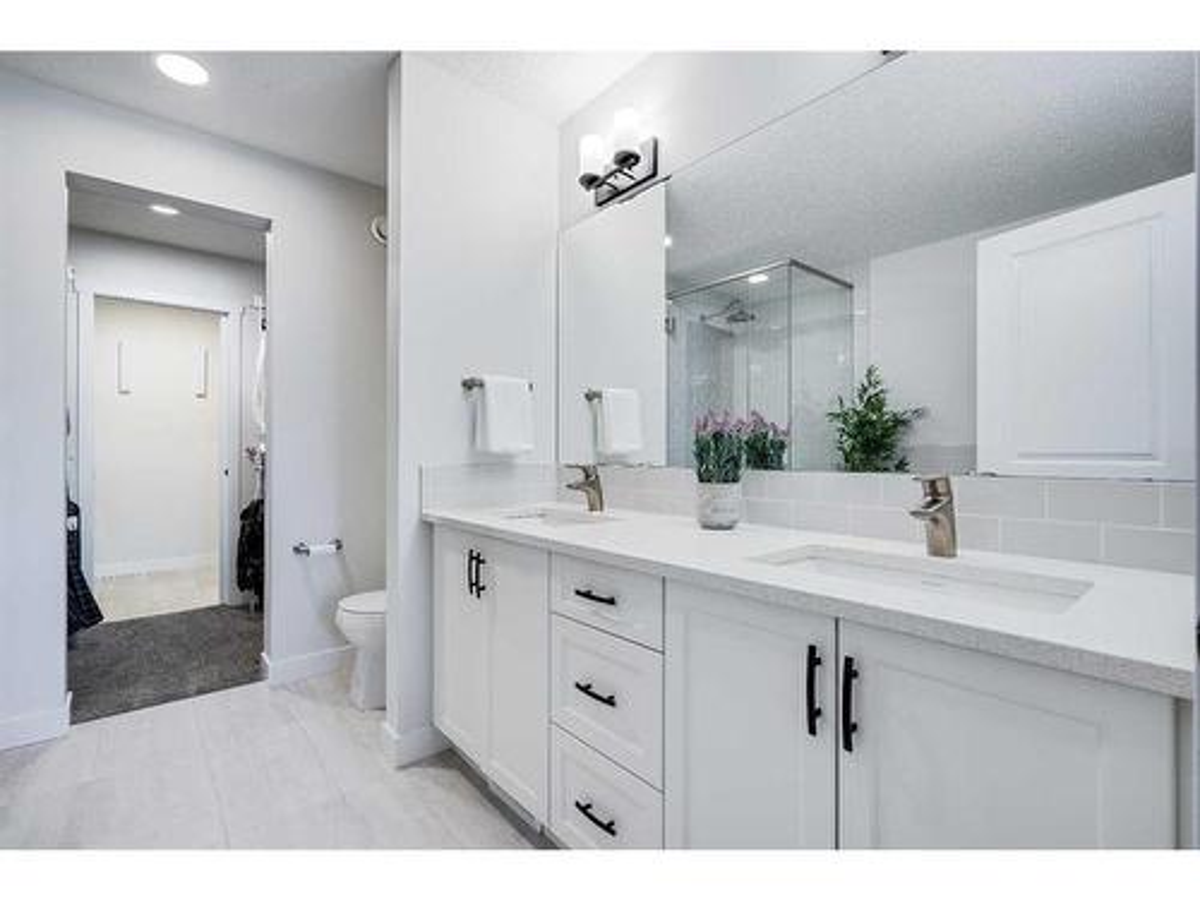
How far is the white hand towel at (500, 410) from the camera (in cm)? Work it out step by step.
Edge pixels: (504, 375), (504, 455)
Physical span ≈ 29.0 cm
Span in the image = 455 − 375 = 80 px
Focal length ≈ 570 px
Distance = focal length × physical span / span in the image = 570 × 29.0 / 80 = 206.6 cm
